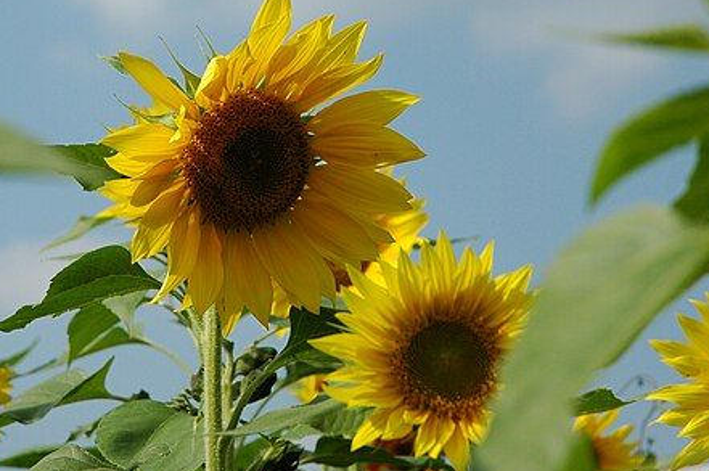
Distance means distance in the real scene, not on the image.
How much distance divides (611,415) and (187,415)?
97 cm

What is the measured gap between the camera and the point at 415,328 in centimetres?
199

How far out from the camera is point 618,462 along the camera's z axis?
2.50 meters

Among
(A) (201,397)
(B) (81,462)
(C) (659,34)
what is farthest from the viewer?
(A) (201,397)

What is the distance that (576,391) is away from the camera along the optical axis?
528 mm

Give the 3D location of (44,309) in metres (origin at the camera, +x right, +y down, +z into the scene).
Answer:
(-0.38, 0.09, 1.61)

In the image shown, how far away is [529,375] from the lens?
1.84 feet

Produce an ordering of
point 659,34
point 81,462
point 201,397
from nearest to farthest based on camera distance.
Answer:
1. point 659,34
2. point 81,462
3. point 201,397

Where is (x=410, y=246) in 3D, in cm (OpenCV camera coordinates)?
(9, 2, 218)

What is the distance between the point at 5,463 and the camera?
1.99 metres

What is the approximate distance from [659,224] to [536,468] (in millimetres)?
218

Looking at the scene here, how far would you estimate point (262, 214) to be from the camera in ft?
6.00

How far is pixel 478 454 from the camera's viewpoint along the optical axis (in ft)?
1.87

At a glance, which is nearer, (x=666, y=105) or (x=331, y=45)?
(x=666, y=105)

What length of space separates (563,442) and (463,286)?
4.94ft

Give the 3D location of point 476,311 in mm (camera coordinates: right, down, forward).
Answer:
(181, 112, 2014)

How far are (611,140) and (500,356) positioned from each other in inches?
55.3

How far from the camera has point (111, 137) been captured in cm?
169

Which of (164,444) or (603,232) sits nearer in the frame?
(603,232)

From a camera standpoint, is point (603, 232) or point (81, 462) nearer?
point (603, 232)

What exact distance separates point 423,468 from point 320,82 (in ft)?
2.60

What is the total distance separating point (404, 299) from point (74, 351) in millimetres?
510

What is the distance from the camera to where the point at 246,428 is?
5.12 ft
